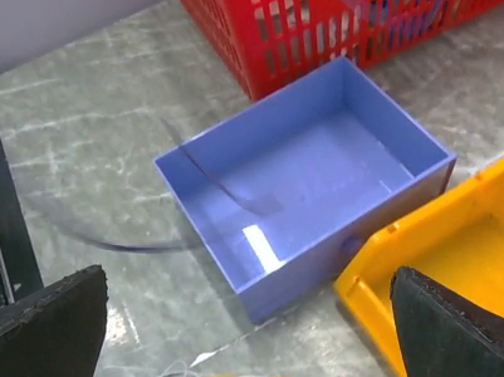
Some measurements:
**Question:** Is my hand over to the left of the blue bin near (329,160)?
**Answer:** Yes

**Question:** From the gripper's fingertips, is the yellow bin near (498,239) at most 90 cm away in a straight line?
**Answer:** Yes

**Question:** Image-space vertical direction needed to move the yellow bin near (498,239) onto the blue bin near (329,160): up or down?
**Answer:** Up

